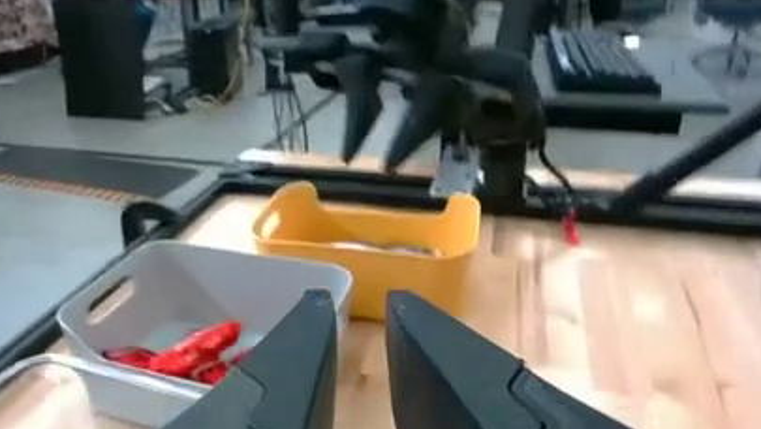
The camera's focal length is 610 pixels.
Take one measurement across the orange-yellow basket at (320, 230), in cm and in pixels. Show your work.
Real size ≈ 18.1 cm
Opposite edges: (259, 245), (470, 260)
Size in the image = √((470 − 259)² + (260 − 245)²) = 212 px
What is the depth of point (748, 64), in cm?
386.7
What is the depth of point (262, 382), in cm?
7.0
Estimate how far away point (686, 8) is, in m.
4.230
